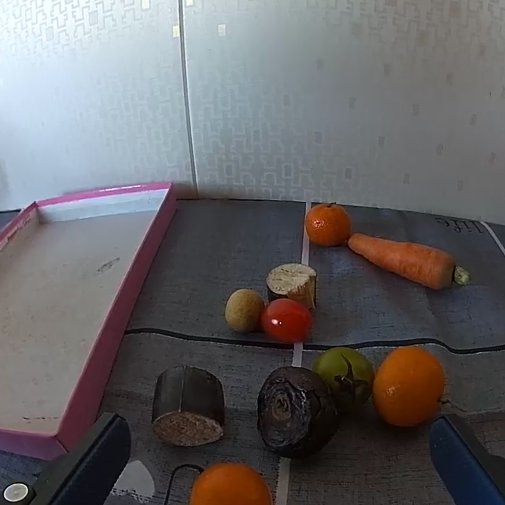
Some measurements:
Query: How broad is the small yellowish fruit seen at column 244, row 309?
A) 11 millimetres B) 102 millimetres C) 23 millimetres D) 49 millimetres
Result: C)
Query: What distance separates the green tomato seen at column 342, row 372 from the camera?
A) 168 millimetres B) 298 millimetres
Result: A)
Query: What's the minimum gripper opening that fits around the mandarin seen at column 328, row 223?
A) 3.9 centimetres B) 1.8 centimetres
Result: A)
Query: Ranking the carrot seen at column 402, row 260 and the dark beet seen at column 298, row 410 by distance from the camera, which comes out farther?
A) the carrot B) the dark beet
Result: A)
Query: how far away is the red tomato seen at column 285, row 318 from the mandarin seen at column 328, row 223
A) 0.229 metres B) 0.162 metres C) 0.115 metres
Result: C)
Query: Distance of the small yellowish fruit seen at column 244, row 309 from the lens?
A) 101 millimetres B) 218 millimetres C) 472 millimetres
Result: B)
